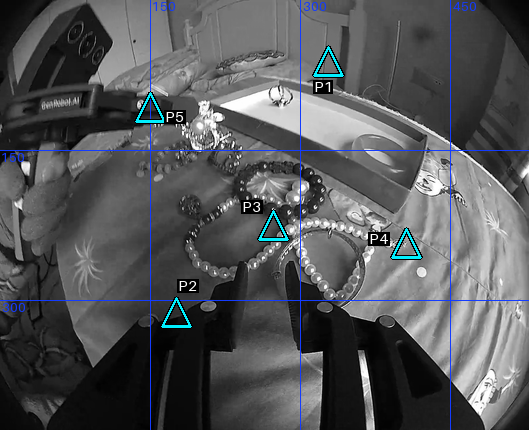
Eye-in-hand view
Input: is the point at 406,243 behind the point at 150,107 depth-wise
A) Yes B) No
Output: A
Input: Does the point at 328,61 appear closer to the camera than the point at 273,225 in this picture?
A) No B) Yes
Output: A
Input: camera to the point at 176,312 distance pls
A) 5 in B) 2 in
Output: A
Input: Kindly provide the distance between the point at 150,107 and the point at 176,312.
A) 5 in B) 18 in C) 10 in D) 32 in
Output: A
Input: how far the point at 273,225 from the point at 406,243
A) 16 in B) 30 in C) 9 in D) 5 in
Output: D
